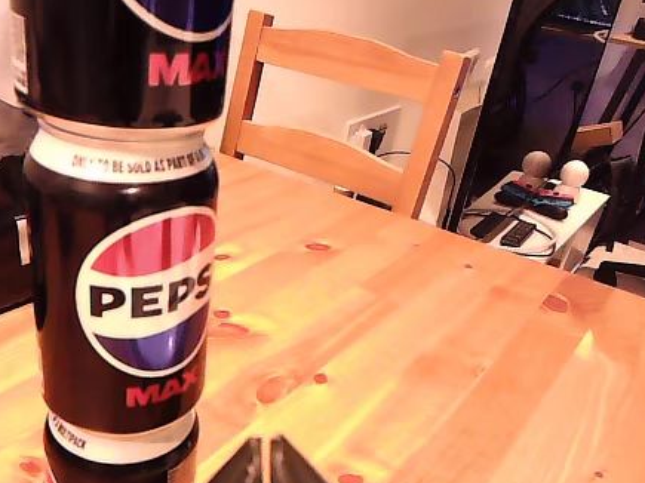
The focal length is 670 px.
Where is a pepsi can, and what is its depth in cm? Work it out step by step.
Position in the image: (119, 28)
Edge pixels: (12, 43), (229, 43)
Span in pixels = 229 − 12 = 217 px
Physical span ≈ 6.1 cm
Depth = focal length × physical span ÷ span in pixels = 670 × 6.1 ÷ 217 = 18.8 cm
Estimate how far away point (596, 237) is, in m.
2.736
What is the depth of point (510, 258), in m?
0.717
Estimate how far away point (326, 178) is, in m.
0.951
